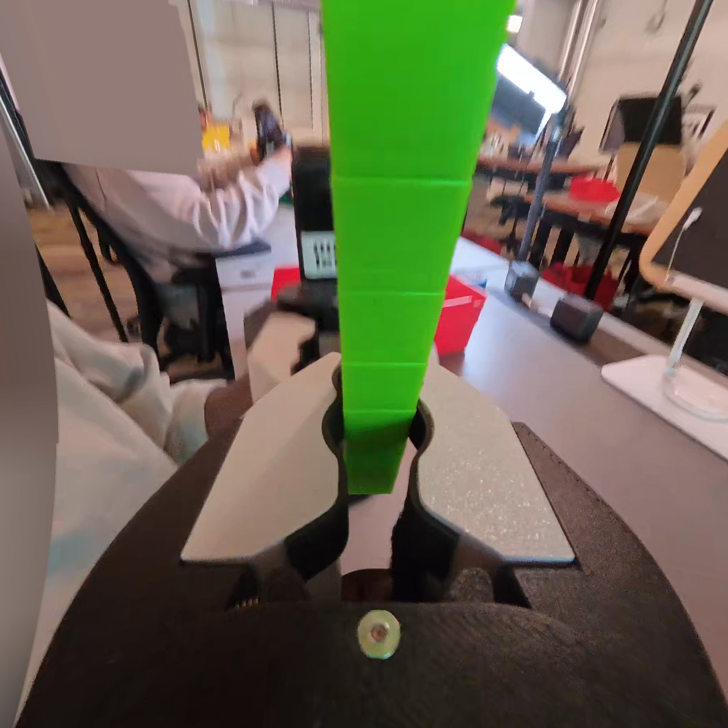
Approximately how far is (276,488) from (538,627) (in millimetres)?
51

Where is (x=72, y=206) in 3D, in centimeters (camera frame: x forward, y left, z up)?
(140.3, 104.6, 56.3)

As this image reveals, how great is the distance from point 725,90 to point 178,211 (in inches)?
203.67

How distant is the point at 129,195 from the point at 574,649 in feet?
3.47

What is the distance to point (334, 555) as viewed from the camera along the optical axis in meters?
0.08

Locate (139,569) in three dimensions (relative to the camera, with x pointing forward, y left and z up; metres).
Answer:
(0.061, 0.037, -0.034)

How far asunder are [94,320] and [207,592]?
2.59m

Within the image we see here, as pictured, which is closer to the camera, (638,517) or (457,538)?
(457,538)

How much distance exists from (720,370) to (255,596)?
2.49m

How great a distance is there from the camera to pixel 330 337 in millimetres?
233

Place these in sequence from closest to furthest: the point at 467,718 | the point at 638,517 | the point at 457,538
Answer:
the point at 467,718, the point at 457,538, the point at 638,517

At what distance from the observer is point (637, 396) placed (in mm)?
524

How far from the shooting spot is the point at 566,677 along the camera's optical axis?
1.70 inches

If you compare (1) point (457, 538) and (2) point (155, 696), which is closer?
(2) point (155, 696)

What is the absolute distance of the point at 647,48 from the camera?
4099 mm

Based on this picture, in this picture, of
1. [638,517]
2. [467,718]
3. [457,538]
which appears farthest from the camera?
[638,517]

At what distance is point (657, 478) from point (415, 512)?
47.7 cm

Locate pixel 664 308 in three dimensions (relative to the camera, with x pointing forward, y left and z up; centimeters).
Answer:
(253.4, -214.1, 39.0)

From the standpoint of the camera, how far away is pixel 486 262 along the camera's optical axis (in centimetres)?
103.1

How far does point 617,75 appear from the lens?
4409mm

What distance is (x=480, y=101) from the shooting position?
0.05 meters

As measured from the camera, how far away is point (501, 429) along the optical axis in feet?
0.29
